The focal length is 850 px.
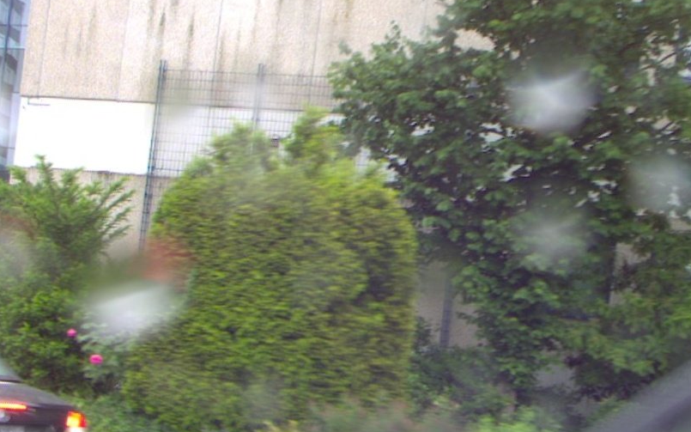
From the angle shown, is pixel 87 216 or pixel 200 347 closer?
pixel 200 347

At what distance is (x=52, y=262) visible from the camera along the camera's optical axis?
10.9 meters

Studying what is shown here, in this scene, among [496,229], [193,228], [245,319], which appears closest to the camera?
[245,319]

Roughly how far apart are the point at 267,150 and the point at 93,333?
9.54 feet

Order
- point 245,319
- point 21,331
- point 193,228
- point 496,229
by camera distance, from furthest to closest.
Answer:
point 496,229 → point 21,331 → point 193,228 → point 245,319

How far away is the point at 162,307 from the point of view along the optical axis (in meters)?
9.01

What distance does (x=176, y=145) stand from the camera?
20143mm

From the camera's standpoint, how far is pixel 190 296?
28.6 feet

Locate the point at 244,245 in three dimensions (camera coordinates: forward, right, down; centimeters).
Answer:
(850, -101, 29)

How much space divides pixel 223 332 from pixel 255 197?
53.0 inches

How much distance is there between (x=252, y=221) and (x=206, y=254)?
649mm

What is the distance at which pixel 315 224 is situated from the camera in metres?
8.29

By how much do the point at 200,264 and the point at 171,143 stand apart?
468 inches

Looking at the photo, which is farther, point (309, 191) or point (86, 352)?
point (86, 352)

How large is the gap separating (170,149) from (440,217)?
8221 mm

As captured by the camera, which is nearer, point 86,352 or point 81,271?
point 86,352

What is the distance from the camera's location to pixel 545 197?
13787mm

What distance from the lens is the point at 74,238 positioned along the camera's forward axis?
463 inches

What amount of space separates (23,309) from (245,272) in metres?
3.76

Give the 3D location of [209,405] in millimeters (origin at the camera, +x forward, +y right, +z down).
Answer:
(8403, -1392, 1838)

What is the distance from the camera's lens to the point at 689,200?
1368cm

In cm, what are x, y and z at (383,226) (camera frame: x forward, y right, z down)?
(856, 37, 11)

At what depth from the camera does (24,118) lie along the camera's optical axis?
70.0ft
